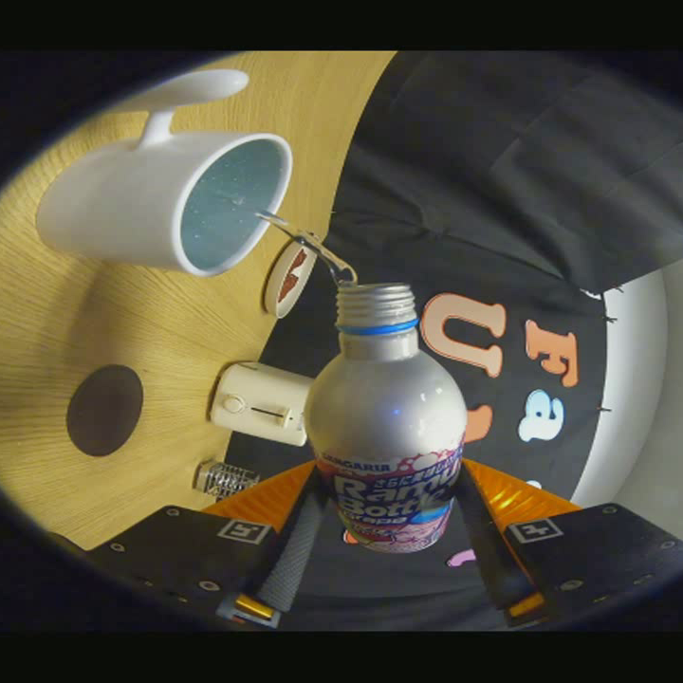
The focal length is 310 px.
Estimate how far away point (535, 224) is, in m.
0.715
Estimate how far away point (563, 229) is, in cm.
70.0
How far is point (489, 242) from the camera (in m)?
0.820
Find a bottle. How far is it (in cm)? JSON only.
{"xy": [385, 411], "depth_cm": 9.8}
